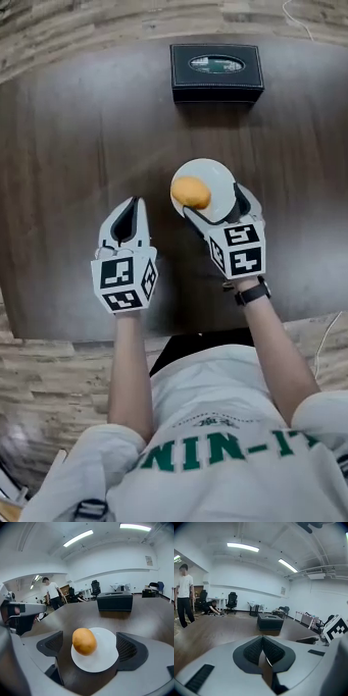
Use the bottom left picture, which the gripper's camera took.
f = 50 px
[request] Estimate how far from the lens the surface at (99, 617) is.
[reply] 0.30 meters, roughly.
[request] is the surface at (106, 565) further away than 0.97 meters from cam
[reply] yes
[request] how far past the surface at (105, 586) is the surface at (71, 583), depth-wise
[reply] I'd say 0.70 meters.
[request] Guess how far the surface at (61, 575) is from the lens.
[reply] 3.87 meters.
